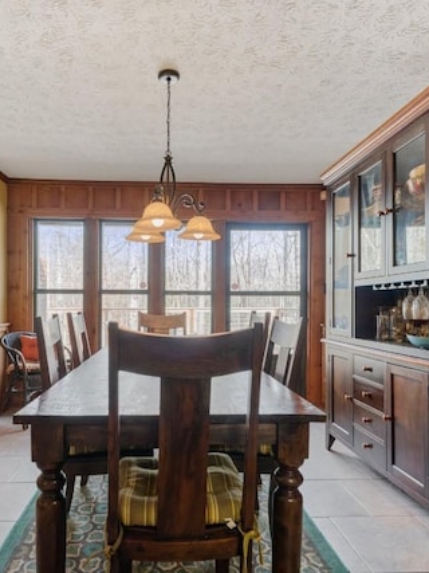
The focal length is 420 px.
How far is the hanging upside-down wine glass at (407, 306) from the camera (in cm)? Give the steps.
Endpoints: (409, 288), (407, 320)
Physical size ~ 19.2 cm
Apparent size = sqrt((409 - 407)**2 + (320 - 288)**2) = 32 px
Distance = focal length * physical size / apparent size = 420 * 19.2 / 32 = 252.0 cm
